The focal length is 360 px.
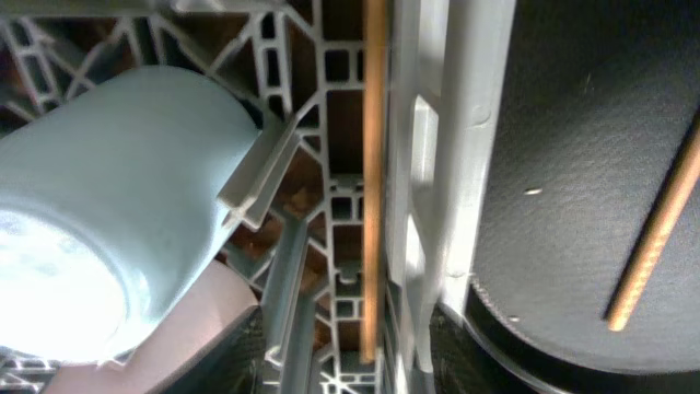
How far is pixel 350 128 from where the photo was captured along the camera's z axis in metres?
0.17

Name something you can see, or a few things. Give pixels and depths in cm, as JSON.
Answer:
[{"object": "blue cup", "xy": [111, 220], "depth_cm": 8.2}]

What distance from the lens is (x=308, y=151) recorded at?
0.17 meters

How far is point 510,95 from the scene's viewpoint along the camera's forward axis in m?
0.16

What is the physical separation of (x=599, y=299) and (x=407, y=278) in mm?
170

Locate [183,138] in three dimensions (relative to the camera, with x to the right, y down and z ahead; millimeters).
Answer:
(-52, -18, 109)

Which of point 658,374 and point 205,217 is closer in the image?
point 205,217

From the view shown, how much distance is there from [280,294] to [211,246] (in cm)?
3.4

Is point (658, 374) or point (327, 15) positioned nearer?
point (327, 15)

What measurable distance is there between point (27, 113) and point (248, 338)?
16.0 centimetres

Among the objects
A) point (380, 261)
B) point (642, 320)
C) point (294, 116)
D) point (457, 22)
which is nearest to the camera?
point (457, 22)

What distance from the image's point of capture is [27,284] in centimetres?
8.2

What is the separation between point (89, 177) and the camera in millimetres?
85

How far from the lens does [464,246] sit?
8.5cm

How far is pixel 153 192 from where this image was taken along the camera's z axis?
9.3 centimetres

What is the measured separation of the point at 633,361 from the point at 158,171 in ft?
1.05

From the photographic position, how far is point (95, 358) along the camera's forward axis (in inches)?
3.68

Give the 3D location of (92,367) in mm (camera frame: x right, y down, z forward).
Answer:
(-93, 61, 126)
